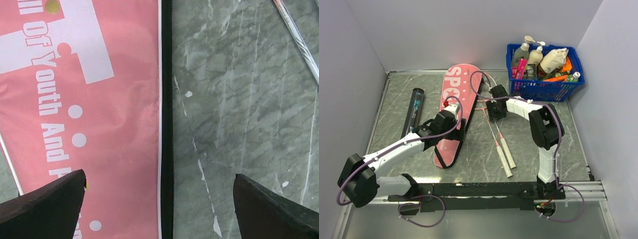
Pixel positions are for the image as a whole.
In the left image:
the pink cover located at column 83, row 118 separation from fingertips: 10.7 cm
